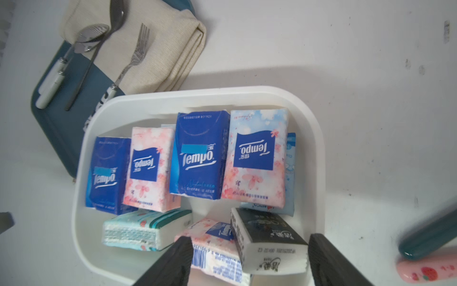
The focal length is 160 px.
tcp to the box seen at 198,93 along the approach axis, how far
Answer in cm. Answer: 8.7
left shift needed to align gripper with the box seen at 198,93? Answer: Yes.
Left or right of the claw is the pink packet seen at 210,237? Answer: left
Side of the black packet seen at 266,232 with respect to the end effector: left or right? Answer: right
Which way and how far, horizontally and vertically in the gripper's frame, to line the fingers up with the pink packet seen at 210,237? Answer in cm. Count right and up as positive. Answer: (-2.9, -4.4)
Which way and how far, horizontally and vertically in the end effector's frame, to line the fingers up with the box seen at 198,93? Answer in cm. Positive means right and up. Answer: (-4.0, 6.4)
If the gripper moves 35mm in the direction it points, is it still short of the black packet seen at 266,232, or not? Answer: No.
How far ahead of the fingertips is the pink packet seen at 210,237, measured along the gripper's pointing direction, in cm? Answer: 3.3
